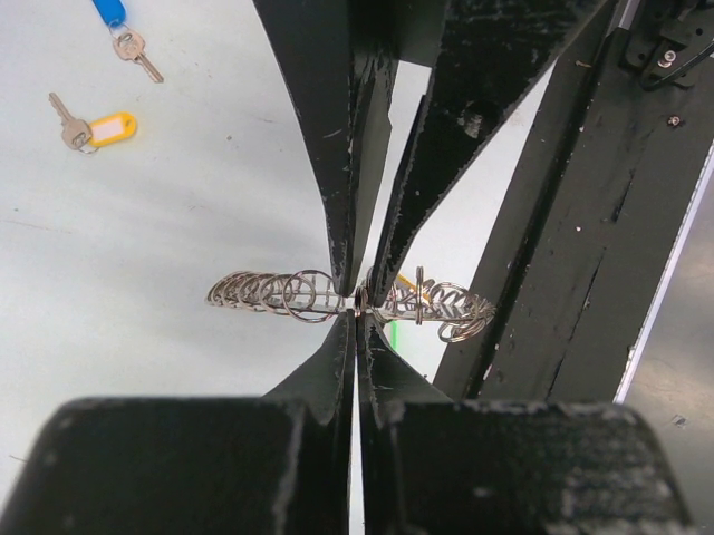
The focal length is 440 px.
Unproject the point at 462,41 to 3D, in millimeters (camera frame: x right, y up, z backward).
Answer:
(18, 40, -76)

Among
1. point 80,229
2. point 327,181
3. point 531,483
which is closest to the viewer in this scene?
point 531,483

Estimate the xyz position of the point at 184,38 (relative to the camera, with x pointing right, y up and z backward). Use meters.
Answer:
(-0.157, 0.207, -0.385)

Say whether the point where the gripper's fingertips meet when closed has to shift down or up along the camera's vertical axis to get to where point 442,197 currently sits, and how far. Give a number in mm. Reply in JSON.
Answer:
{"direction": "up", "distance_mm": 36}

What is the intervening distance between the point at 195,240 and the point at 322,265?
0.115m

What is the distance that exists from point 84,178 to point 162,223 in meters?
0.080

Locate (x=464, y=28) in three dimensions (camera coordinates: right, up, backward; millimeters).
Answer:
(18, 41, -74)

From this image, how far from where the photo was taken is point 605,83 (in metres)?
0.392

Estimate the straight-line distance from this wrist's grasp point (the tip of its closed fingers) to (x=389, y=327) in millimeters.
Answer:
245

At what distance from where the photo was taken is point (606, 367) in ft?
1.293

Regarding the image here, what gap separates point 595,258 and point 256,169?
1.037 ft

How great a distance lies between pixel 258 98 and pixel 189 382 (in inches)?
10.28

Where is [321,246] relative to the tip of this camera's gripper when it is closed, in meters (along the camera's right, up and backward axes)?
(-0.033, 0.039, -0.240)

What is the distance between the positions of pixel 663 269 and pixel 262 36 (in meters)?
0.420

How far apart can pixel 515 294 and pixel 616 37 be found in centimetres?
25.2

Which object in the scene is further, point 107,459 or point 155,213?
point 155,213

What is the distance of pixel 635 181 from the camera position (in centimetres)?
39.3

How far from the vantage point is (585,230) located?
1.290 ft

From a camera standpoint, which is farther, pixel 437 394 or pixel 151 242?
pixel 151 242

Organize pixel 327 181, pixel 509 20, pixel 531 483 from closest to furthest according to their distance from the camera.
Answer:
1. pixel 531 483
2. pixel 509 20
3. pixel 327 181

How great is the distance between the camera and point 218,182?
38.6 cm

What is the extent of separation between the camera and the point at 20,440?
383mm

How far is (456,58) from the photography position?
0.079 metres

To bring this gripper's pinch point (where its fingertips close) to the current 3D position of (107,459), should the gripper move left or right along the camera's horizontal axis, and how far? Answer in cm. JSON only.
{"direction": "left", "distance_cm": 1.7}

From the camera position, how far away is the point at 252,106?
387 millimetres

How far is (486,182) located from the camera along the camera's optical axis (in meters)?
0.394

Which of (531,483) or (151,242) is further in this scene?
(151,242)
